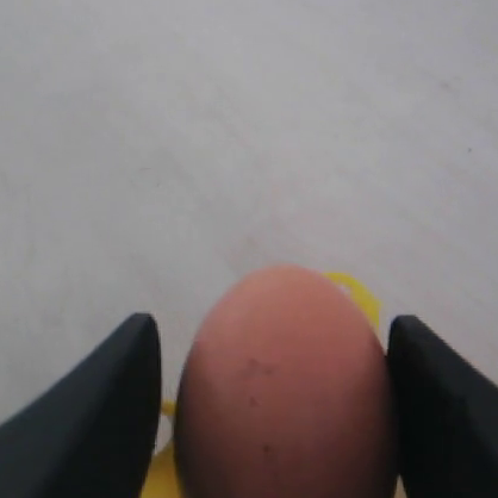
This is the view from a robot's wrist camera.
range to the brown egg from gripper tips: 25 millimetres
